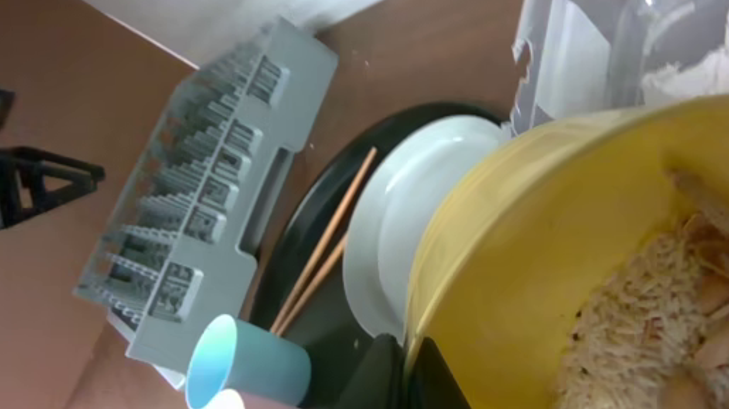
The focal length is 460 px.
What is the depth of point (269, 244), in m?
0.586
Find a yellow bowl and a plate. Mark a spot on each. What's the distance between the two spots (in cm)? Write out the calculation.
Yellow bowl: at (559, 204), depth: about 13.3 cm
Plate: at (428, 163), depth: about 40.7 cm
Gap in the image plane: about 3.7 cm
Depth gap = 40.7 - 13.3 = 27.4 cm
Total distance = sqrt(gap in the image plane^2 + depth gap^2) = sqrt(3.7^2 + 27.4^2) = 27.6 cm
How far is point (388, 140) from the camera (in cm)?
47.6
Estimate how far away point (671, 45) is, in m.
0.288
